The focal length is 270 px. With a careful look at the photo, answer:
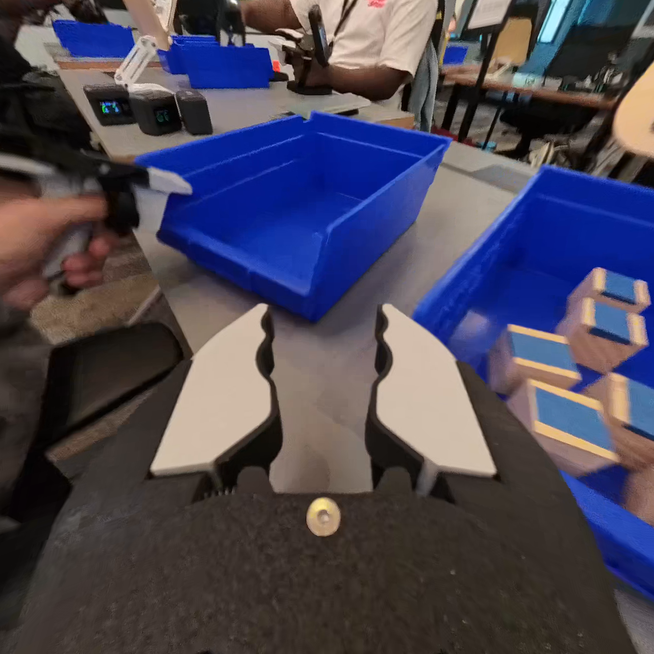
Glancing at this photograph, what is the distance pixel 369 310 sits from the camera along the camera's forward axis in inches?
10.85

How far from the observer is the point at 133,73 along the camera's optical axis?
2.552 ft

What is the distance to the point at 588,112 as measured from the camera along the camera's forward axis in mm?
1727

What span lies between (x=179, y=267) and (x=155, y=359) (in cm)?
11.8

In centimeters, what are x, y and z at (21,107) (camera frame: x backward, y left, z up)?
(-125.2, 139.2, 100.4)

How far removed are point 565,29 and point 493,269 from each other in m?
6.081

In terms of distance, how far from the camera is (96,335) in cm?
25.1

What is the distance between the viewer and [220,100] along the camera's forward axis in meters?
0.798

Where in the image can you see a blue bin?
(524, 230)

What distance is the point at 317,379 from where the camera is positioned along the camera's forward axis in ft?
0.719

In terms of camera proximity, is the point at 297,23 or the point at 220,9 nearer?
the point at 220,9

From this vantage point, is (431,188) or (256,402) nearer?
(256,402)

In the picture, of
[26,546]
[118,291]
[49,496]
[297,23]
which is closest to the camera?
[26,546]

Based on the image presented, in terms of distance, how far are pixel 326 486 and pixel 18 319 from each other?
26.4cm

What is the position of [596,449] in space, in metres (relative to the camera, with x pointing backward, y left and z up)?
(-0.149, -0.146, -0.066)

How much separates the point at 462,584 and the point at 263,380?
0.062 m

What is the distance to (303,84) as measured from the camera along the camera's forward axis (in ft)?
3.013

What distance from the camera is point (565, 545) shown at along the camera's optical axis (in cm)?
4.9
